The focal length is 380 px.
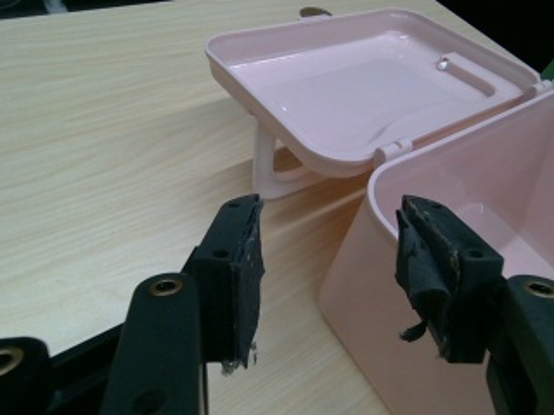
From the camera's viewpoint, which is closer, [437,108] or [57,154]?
[437,108]

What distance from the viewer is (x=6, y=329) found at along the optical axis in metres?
0.23

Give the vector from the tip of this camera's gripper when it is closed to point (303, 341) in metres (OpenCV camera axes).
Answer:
(0.001, 0.084, 0.140)

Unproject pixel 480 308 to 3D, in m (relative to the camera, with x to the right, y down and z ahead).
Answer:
(0.042, 0.021, 0.074)

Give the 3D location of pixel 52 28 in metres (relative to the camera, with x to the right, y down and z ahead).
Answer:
(-0.244, -0.196, 0.420)

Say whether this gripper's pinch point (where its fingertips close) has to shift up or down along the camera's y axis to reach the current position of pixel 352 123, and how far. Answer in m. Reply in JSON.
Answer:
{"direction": "up", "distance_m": 0.063}

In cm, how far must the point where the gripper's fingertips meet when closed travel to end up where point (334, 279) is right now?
12.1

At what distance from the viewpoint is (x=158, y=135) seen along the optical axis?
345 mm

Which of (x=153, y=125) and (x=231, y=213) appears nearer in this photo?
(x=231, y=213)

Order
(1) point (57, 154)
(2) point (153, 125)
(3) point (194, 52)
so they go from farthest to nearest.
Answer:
1. (3) point (194, 52)
2. (2) point (153, 125)
3. (1) point (57, 154)

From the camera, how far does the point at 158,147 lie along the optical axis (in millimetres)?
337

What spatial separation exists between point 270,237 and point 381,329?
0.12 m

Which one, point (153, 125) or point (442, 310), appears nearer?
point (442, 310)

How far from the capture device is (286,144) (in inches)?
8.51

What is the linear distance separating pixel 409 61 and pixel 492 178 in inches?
4.92

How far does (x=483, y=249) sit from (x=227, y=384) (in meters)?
0.20

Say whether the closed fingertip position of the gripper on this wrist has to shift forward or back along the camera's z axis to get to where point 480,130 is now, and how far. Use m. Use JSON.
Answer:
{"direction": "forward", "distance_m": 0.104}

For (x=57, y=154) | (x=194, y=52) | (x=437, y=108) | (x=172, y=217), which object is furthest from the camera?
(x=194, y=52)

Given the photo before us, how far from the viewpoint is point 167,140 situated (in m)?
0.34

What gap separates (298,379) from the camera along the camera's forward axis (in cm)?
23.7

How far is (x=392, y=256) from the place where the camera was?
16.8 cm

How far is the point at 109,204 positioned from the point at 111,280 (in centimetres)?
6.5

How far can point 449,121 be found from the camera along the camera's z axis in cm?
23.2

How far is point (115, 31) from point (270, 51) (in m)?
0.24

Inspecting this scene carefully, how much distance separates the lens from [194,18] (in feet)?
1.56

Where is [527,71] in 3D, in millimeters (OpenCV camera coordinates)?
(194, -105, 277)

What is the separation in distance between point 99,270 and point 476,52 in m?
0.34
